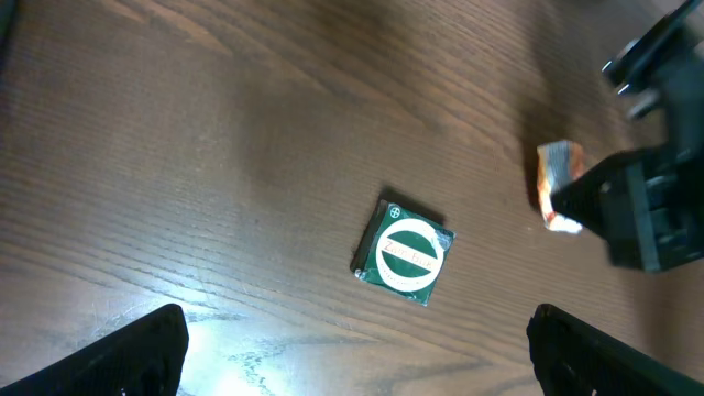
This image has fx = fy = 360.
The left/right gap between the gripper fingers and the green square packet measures 4.0 cm right.
